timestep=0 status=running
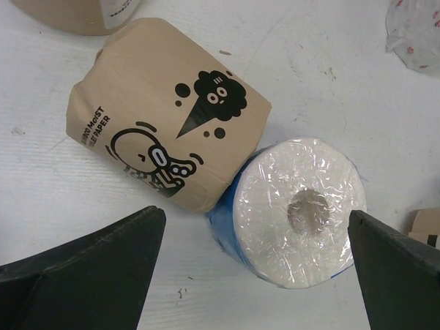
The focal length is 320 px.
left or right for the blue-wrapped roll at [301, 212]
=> Pretty sure it's right.
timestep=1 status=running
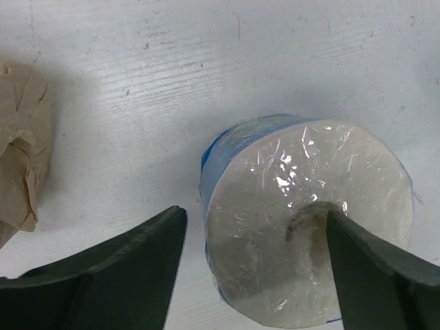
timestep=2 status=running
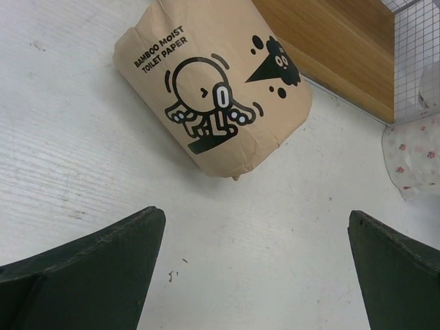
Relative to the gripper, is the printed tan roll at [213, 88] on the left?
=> yes
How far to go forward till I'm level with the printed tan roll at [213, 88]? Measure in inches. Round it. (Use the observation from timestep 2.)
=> Looks like 3 inches.
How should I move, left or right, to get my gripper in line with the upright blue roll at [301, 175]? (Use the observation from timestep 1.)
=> Right, I think.
